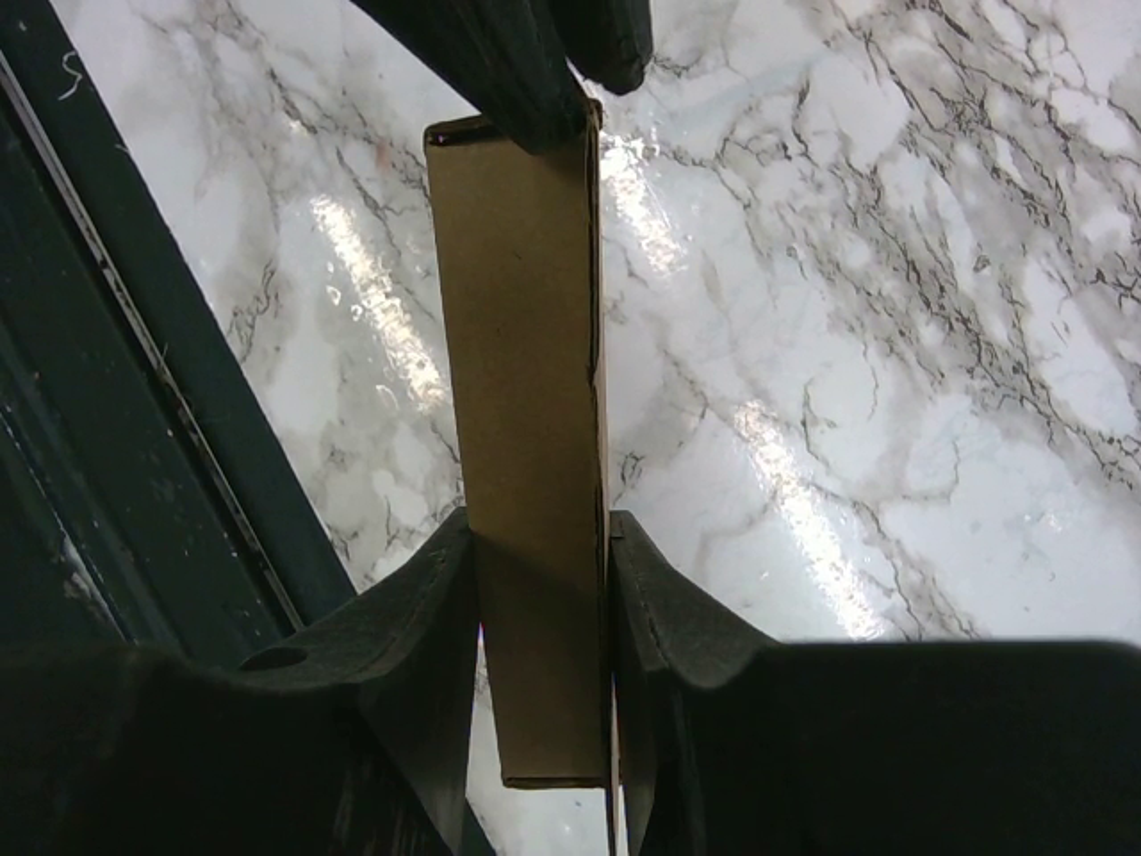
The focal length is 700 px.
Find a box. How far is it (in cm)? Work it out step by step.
Location: (525, 355)
Endpoints: (460, 446), (603, 442)
Apparent span = sqrt((603 - 460)^2 + (446 - 442)^2) = 143 px
True span ≈ 2.5 cm
Distance = focal length * true span / apparent span = 700 * 2.5 / 143 = 12.2 cm
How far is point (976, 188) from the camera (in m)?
0.256
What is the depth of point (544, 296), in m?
0.110
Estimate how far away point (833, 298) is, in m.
0.263
